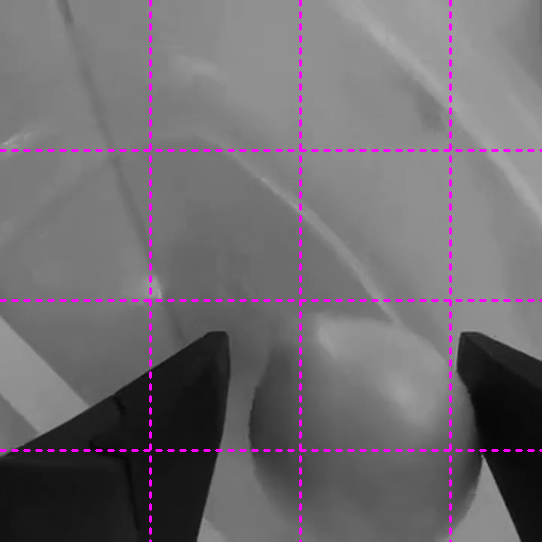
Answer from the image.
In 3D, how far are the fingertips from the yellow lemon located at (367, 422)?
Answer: 0.027 m.
